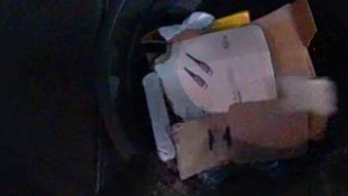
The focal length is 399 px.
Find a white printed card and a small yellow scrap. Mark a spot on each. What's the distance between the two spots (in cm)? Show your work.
White printed card: at (228, 65), depth ≈ 41.0 cm
Small yellow scrap: at (228, 21), depth ≈ 45.5 cm
Offset across the image ≈ 5.9 cm
Depth offset = 45.5 - 41.0 = 4.5 cm
Distance = √(offset across the image² + depth offset²) = √(5.9² + 4.5²) = 7.4 cm
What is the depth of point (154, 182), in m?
0.089
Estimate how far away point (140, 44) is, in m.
0.391
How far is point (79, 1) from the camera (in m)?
0.327
